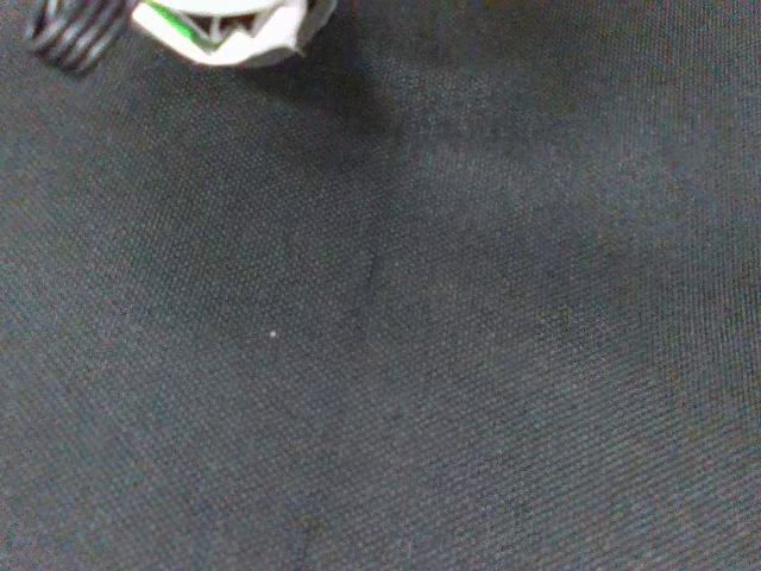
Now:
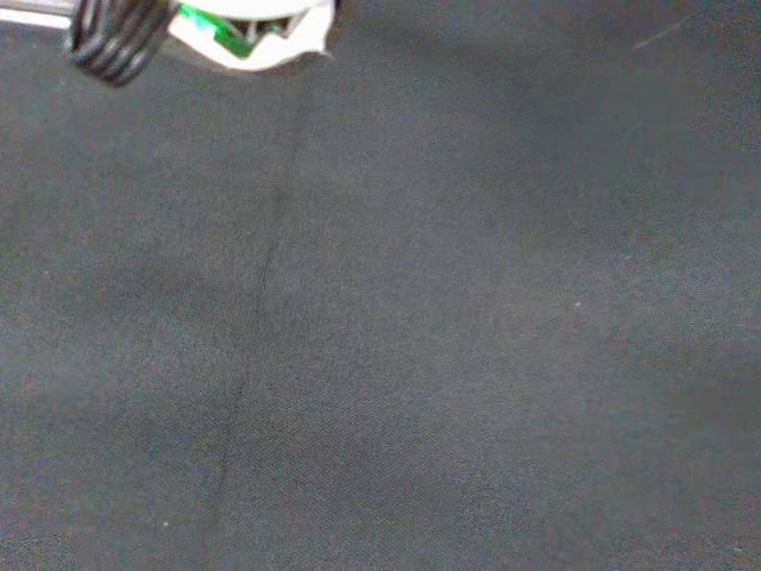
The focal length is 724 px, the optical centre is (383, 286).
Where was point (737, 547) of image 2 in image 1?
out of view
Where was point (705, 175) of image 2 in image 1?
out of view
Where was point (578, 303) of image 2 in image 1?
out of view
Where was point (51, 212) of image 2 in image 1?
out of view
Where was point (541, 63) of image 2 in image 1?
out of view
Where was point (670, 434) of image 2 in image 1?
out of view
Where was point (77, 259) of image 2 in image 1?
out of view
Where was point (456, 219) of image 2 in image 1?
out of view
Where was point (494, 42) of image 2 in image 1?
out of view
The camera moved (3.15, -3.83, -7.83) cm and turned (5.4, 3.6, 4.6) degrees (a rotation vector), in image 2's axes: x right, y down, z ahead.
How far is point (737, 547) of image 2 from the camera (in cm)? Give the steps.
Match in image 1: out of view, so can't triangulate
Depth ≈ 18.4 cm
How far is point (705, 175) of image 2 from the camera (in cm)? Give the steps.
Match in image 1: out of view, so can't triangulate
Depth ≈ 24.5 cm
